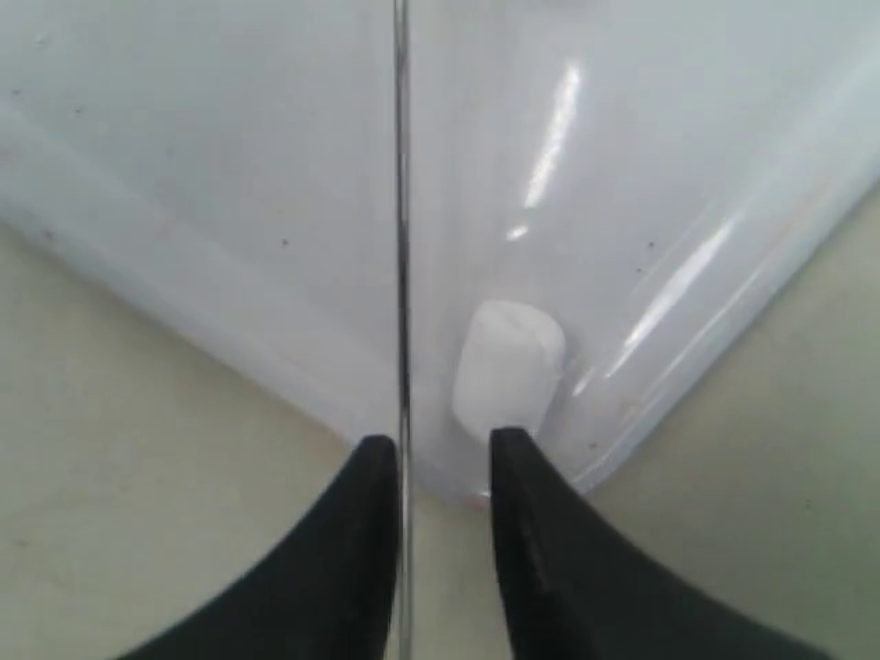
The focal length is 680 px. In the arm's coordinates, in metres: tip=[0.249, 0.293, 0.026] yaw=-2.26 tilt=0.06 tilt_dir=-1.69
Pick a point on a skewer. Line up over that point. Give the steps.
Skewer: at (400, 206)
Where the gripper would land: (435, 404)
Gap right in the image ≈ -0.008 m
Gap up in the image ≈ 0.044 m
Image right, in the arm's axes = (cos(yaw), sin(yaw)) = (cos(-2.26), sin(-2.26)) = (-0.636, -0.772)
Image up, in the arm's axes = (-sin(yaw), cos(yaw)) = (0.772, -0.636)
Move = gap right × image right + gap up × image up = -0.008 × (-0.636, -0.772) + 0.044 × (0.772, -0.636) = (0.039, -0.022) m
Goal = tip + move = (0.249, 0.293) + (0.039, -0.022) = (0.288, 0.271) m
Distance to move = √(0.039² + (-0.022)²) = 0.045 m
Lined up before the move (within 0.02 m)? 0.045 ≥ 0.02, so no
